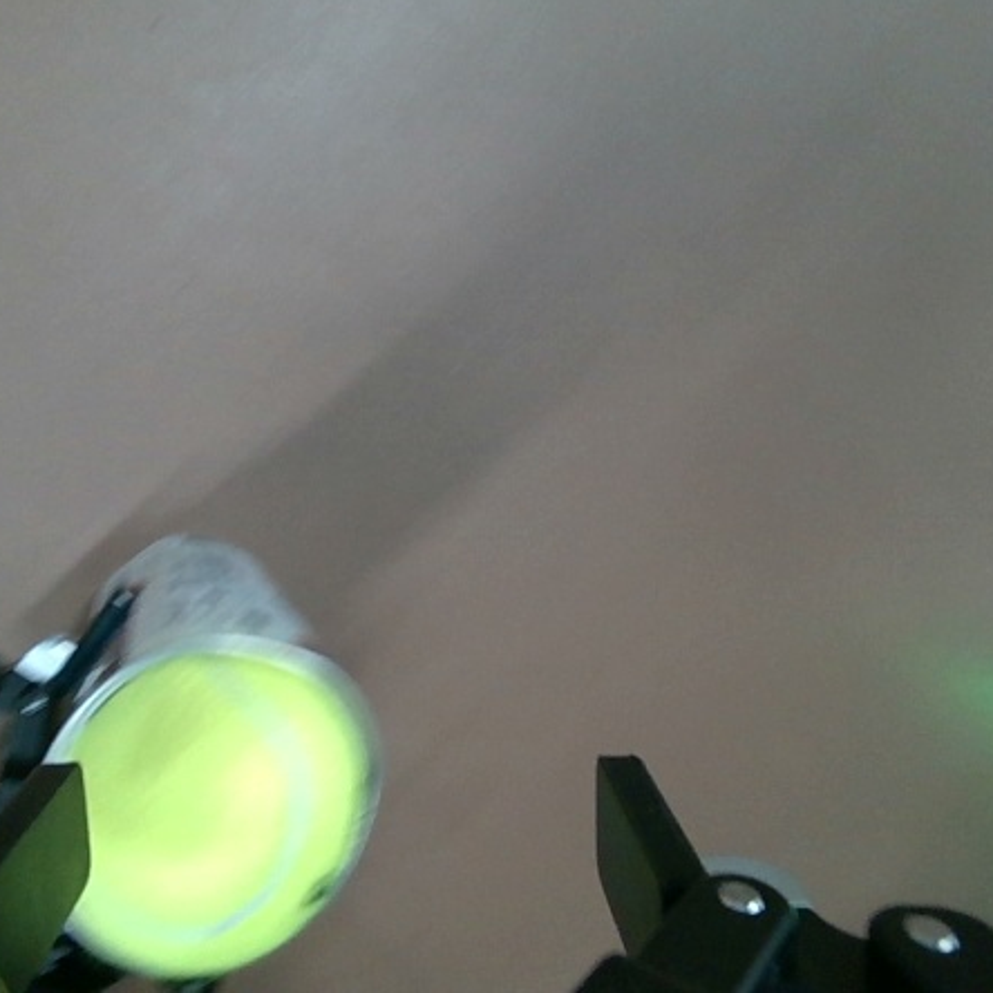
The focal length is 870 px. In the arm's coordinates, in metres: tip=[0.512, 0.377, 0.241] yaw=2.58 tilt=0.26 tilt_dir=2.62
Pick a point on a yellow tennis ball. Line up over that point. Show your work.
Yellow tennis ball: at (224, 752)
Going straight down, the gripper lands at: (293, 659)
Error right in the image ≈ -0.018 m
Error up in the image ≈ -0.022 m
Image right, in the arm's axes = (cos(yaw), sin(yaw)) = (cos(2.58), sin(2.58)) = (-0.846, 0.533)
Image up, in the arm's axes = (-sin(yaw), cos(yaw)) = (-0.533, -0.846)
Move = error right · image right + error up · image up = -0.018 · (-0.846, 0.533) + (-0.022) · (-0.533, -0.846) = (0.027, 0.009) m
Goal = tip + move = (0.512, 0.377) + (0.027, 0.009) = (0.539, 0.386) m
Distance to move = √(0.027² + 0.009²) = 0.028 m
Already lined up (within 0.02 m)? 0.028 ≥ 0.02, so no
